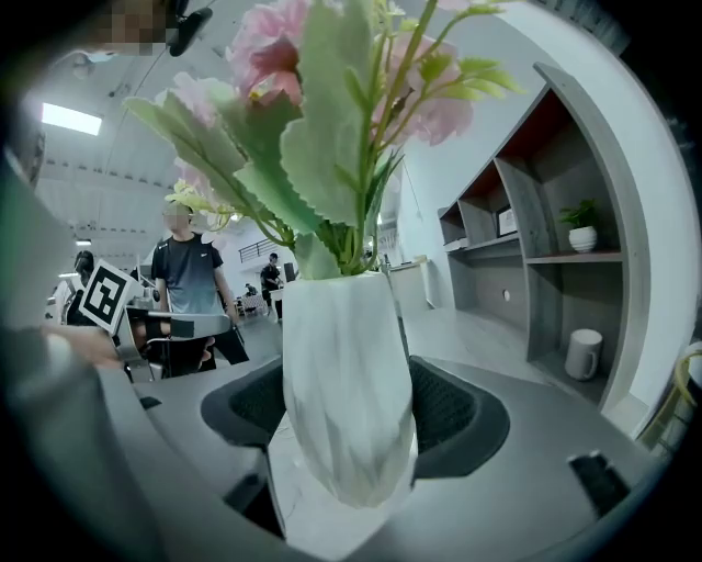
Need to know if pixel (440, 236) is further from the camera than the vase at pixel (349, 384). Yes
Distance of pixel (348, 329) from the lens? ~6.4cm
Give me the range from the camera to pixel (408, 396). ~6.8cm
